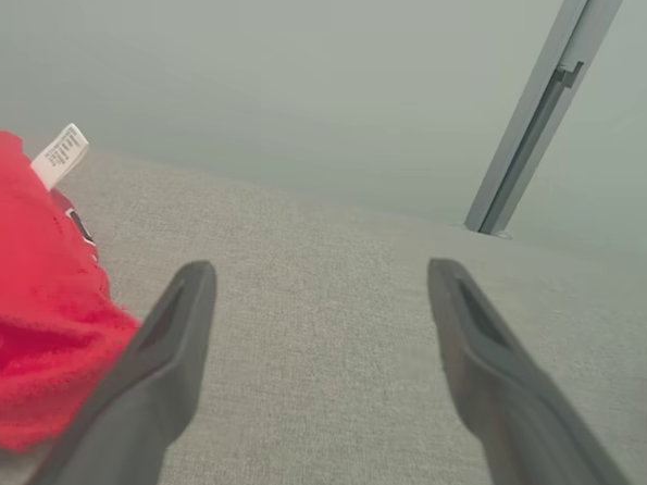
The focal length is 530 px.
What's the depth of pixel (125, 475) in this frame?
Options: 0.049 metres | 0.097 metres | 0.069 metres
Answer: 0.069 metres
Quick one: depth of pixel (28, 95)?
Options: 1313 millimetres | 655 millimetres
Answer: 655 millimetres
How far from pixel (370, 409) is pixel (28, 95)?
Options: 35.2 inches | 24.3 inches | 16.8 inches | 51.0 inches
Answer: 24.3 inches
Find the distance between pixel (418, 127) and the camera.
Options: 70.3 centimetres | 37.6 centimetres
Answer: 70.3 centimetres
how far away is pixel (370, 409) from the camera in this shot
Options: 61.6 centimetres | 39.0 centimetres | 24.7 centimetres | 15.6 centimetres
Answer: 24.7 centimetres
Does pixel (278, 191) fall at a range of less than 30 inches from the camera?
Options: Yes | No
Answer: Yes
